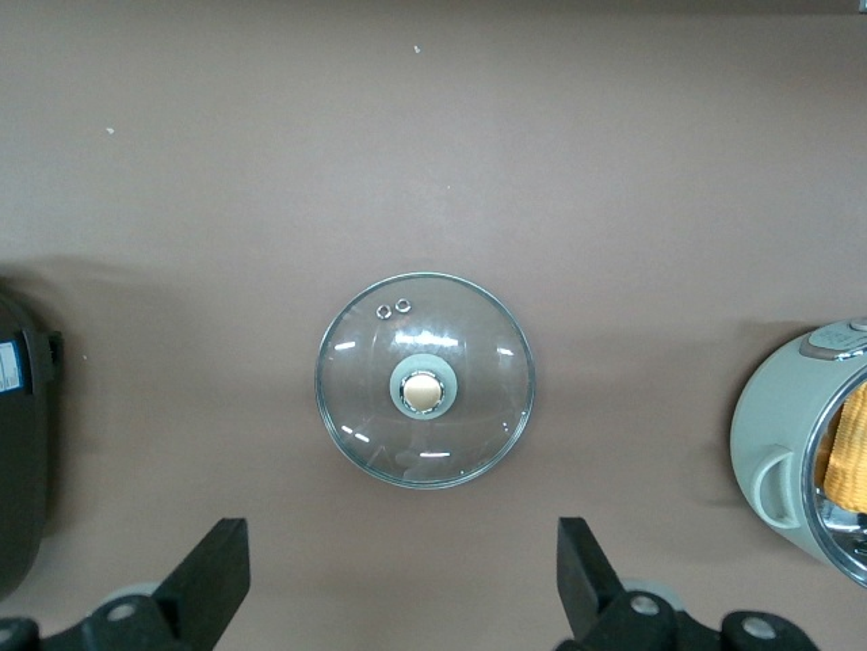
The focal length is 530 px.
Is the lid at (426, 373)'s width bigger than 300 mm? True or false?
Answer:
false
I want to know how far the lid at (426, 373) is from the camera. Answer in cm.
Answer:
54 cm, roughly.
